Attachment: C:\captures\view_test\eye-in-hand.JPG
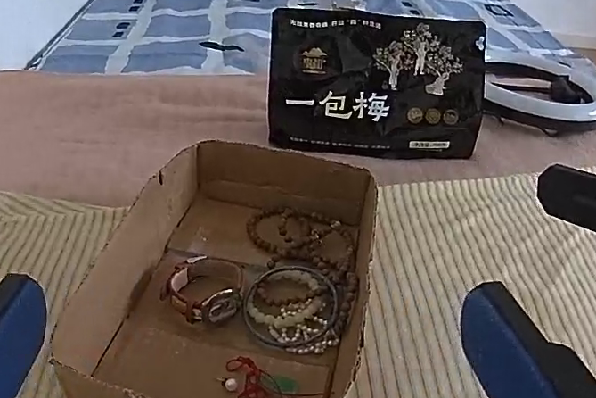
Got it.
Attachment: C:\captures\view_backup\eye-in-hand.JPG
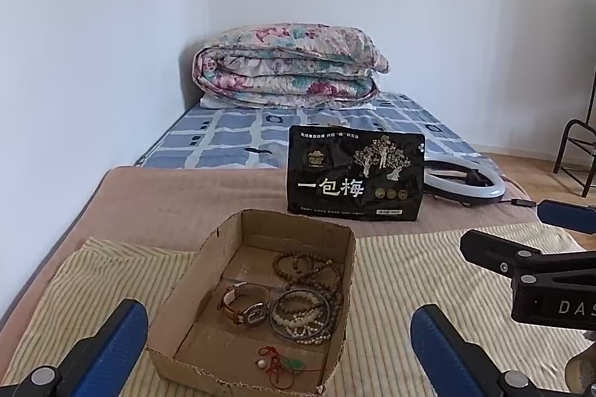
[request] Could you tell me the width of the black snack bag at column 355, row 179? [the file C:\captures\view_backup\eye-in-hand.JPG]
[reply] 0.155 m
